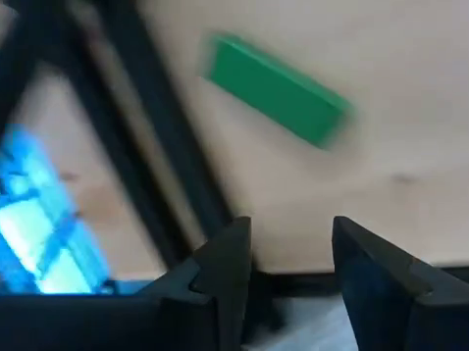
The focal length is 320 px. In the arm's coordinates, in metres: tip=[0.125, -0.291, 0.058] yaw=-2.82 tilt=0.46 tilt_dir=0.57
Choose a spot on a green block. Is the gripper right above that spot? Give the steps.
Green block: pixel (276, 89)
Going straight down, the gripper lands at: (348, 154)
Gap right in the image ≈ -0.039 m
Gap up in the image ≈ 0.034 m
Image right, in the arm's axes = (cos(yaw), sin(yaw)) = (cos(-2.82), sin(-2.82)) = (-0.949, -0.316)
Image up, in the arm's axes = (-sin(yaw), cos(yaw)) = (0.316, -0.949)
Move = gap right × image right + gap up × image up = -0.039 × (-0.949, -0.316) + 0.034 × (0.316, -0.949) = (0.048, -0.020) m
Target = tip + move = (0.125, -0.291) + (0.048, -0.020) = (0.173, -0.311) m
Distance to move = √(0.048² + (-0.020)²) = 0.052 m
Lined up (within 0.02 m)? 0.052 ≥ 0.02, so no
